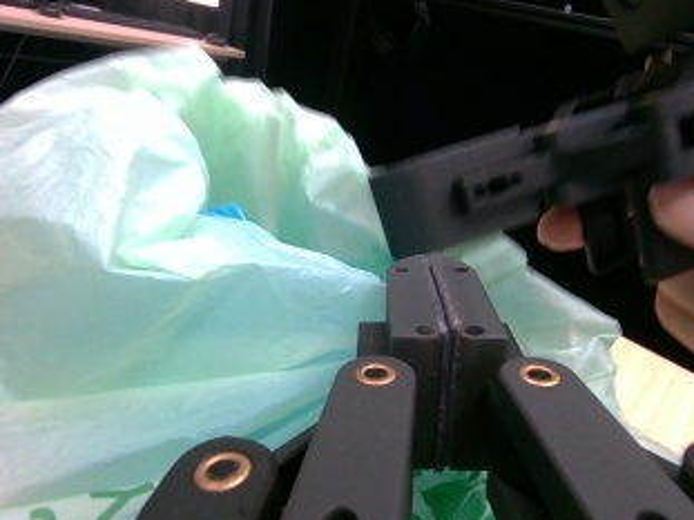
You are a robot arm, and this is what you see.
Operator: Please report the distance between the lens and the point at (373, 402). Answer in a sentence.
Robot: The estimated depth of the point at (373, 402) from the camera is 0.068 metres.
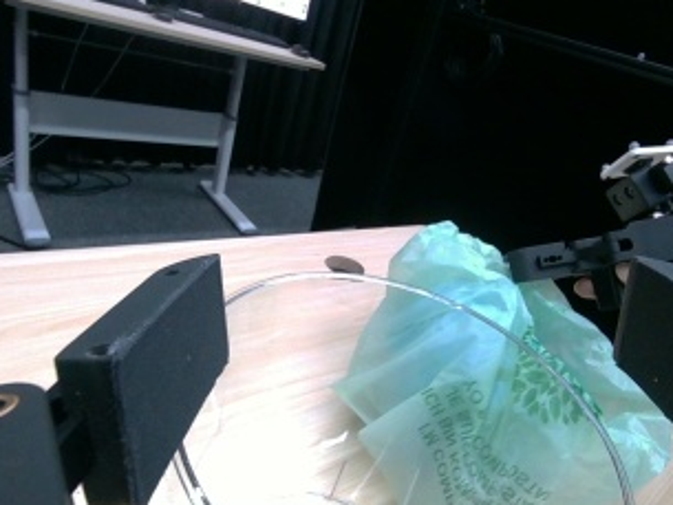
Operator: Please report the distance between the lens and the point at (634, 73). Answer in a sentence.
Robot: The estimated depth of the point at (634, 73) from the camera is 1.118 metres.
